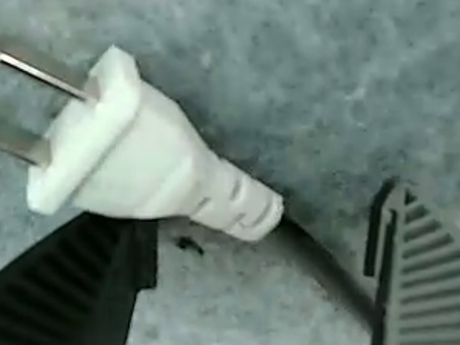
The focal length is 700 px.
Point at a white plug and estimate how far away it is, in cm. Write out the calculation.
Location: (121, 154)
Endpoints: (71, 202), (169, 99)
Size in the image = sqrt((169 - 71)^2 + (202 - 99)^2) = 142 px
Real size: about 2.1 cm
Depth = focal length * real size / size in the image = 700 * 2.1 / 142 = 10.4 cm
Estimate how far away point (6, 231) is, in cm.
11.2
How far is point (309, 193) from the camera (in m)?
0.12
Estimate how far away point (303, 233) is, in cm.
12.4
